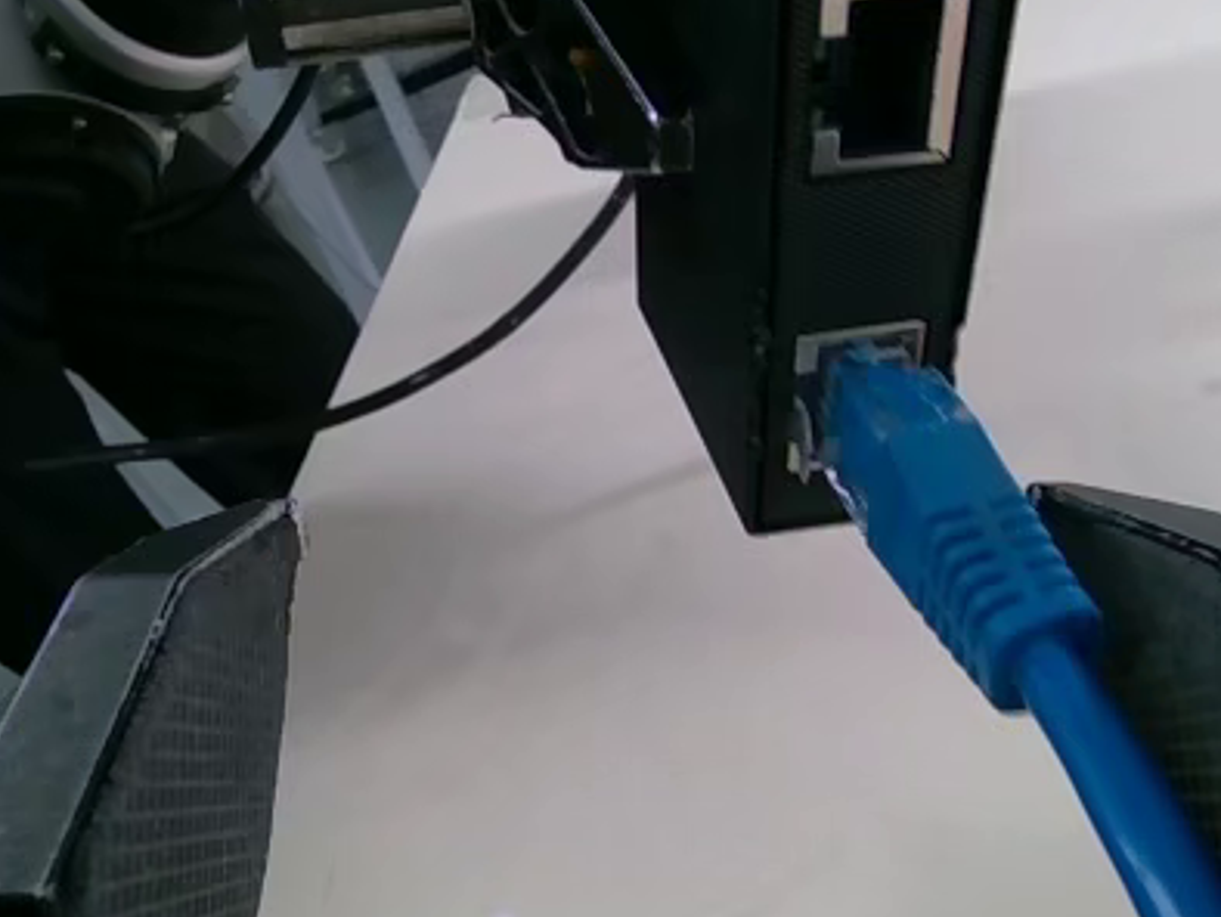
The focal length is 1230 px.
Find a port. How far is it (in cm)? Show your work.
Position in the image: (890, 35)
Endpoints: (815, 70), (958, 77)
Size in pixels = √((958 − 815)² + (77 − 70)²) = 143 px
Real size ≈ 1.3 cm
Distance = focal length × real size / size in pixels = 1230 × 1.3 / 143 = 11.2 cm
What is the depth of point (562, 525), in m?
0.302
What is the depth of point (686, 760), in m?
0.230
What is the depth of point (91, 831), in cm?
6.1
